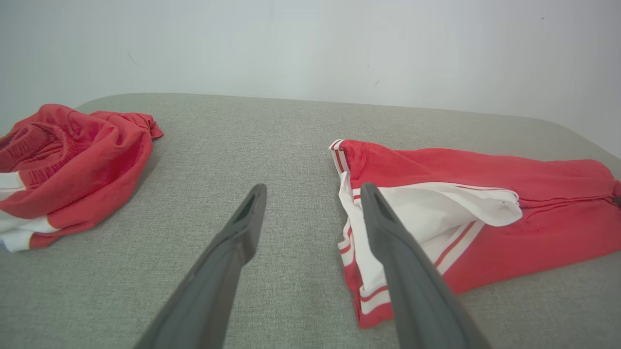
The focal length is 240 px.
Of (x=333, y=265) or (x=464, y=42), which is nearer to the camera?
(x=333, y=265)

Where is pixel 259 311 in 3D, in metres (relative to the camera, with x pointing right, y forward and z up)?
(-0.038, 0.170, -0.094)

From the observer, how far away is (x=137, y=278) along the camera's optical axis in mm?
177

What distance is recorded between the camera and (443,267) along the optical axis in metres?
0.195

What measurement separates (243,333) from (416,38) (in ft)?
2.150

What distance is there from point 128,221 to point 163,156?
0.094 m

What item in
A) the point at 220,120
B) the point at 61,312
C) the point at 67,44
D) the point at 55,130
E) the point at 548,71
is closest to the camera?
the point at 61,312

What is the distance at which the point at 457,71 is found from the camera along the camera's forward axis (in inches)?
23.25

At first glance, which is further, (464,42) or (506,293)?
(464,42)

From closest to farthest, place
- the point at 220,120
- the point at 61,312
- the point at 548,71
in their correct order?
the point at 61,312, the point at 220,120, the point at 548,71

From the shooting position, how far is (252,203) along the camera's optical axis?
9.4cm

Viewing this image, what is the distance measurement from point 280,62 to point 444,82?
42.8 cm

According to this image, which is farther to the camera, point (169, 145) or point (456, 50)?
point (456, 50)

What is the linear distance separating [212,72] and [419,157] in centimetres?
52.3

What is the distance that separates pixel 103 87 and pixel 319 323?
739mm

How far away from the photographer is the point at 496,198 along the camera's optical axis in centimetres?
19.0

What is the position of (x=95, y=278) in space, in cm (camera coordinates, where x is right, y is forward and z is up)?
(-16.8, 17.4, -7.4)

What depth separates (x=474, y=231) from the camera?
21.1 centimetres

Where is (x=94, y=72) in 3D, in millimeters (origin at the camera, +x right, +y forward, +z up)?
(-523, 538, 270)

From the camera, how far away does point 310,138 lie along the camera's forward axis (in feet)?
1.060

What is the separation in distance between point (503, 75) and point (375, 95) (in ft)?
1.136

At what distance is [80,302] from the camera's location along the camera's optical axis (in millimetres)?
163

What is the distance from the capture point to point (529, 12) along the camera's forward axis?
1.669ft
